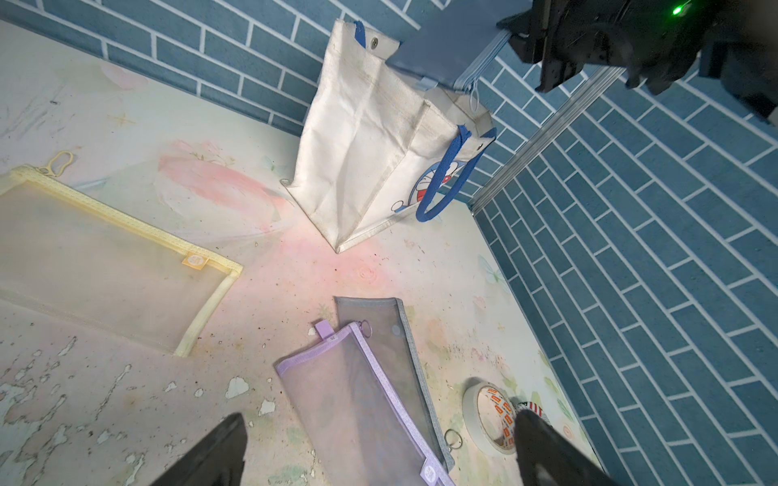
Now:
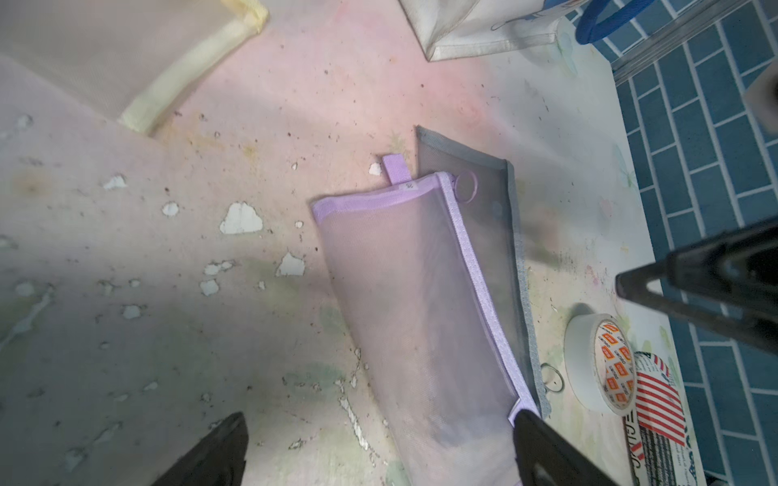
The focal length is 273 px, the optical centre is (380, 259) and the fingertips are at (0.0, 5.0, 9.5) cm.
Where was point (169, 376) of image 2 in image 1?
out of view
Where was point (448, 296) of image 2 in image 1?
[368, 400]
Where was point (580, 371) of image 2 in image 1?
[475, 429]
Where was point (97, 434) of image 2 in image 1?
out of view
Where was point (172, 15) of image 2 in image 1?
[195, 287]
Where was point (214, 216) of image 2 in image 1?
[222, 390]
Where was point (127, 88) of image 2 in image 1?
[176, 334]
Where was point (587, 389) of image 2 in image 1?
[481, 441]
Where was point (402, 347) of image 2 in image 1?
[342, 442]
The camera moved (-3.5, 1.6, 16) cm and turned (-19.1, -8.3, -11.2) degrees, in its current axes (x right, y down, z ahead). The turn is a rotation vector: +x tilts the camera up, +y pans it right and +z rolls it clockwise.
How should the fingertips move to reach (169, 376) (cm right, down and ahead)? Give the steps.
Match in image 1: out of view, so can't triangulate
Depth by eye ≈ 12.3 cm
Right of the camera ≈ -9.5 cm
Down from the camera ≈ 4.9 cm
Offset = (right, down, depth) - fingertips = (-9.5, 4.9, 12.3) - (0.0, 5.0, 9.5) = (-9.5, -0.1, 2.8) cm
Would the fingertips close on that exact spot? no
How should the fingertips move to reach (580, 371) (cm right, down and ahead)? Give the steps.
Match in image 1: (475, 429)
Lens distortion: small
Corrected for the turn = (475, 429) rotated by (19.1, 8.3, 11.2) degrees = (480, 343)
Disparity in x = 480 - 580 = -100 px
Pixels from centre = 480 - 380 = 100 px
Depth = (focal length · move right - pixels from centre · move ahead) / disparity = (273 · (-3.5) - 100 · 16) / (-100) = (-955.5 - 1600) / (-100) = -2555.5 / (-100) = 25.6 cm
Right of the camera ≈ 18.7 cm
Down from the camera ≈ 9.8 cm
Offset = (right, down, depth) - fingertips = (18.7, 9.8, 25.6) - (0.0, 5.0, 9.5) = (18.7, 4.8, 16.1) cm
Would the fingertips close on that exact spot? no
